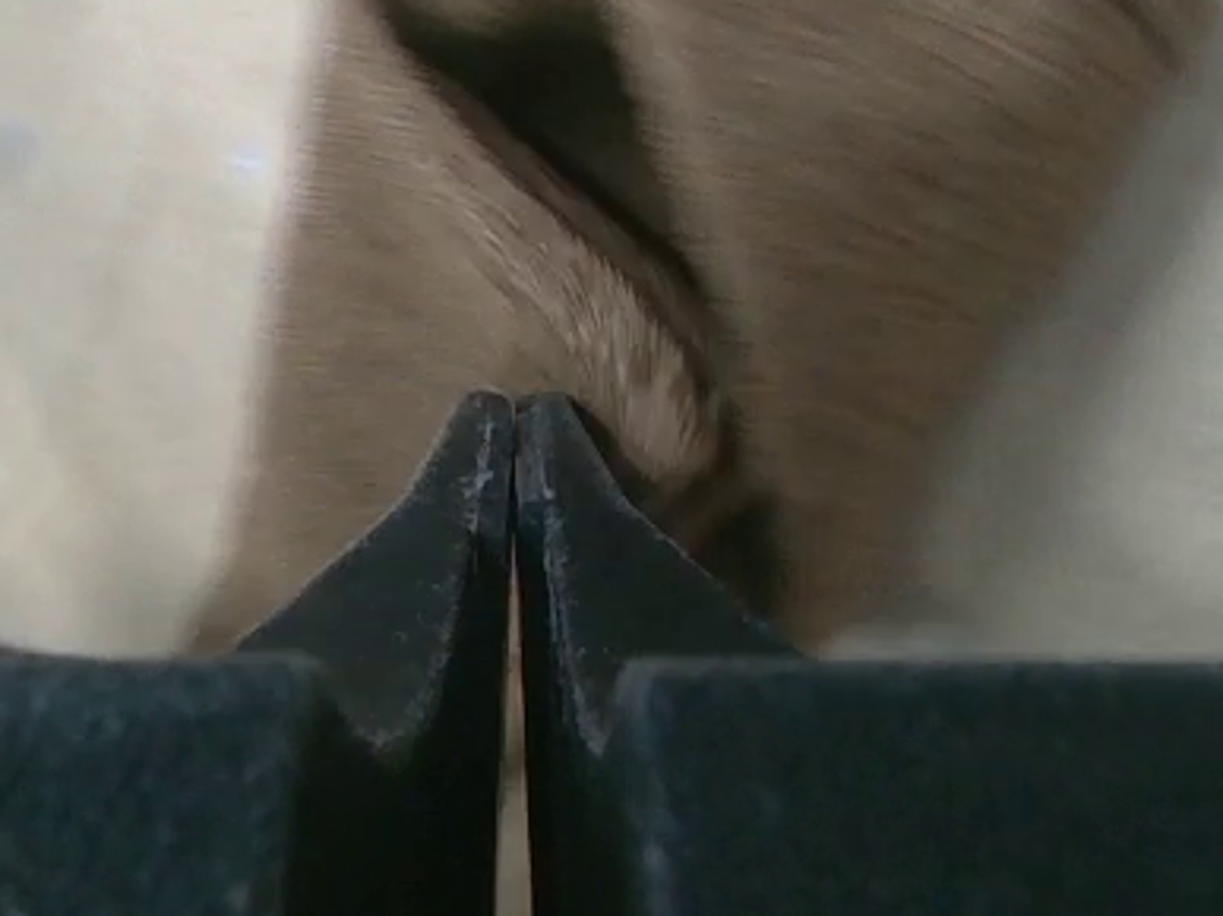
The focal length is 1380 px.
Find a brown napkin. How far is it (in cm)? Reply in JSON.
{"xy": [766, 17], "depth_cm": 12.5}
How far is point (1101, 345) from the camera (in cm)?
13.7
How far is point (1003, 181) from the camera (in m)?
0.127
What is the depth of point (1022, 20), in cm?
12.1
